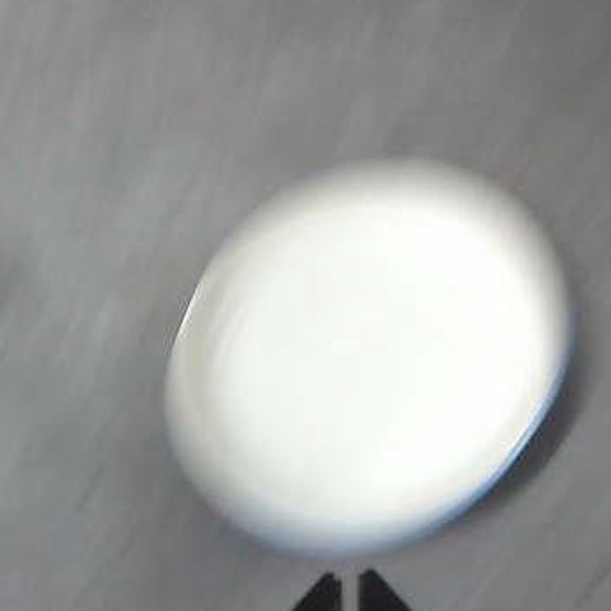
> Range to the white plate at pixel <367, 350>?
17.7 in
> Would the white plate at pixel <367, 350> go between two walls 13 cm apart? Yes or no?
no
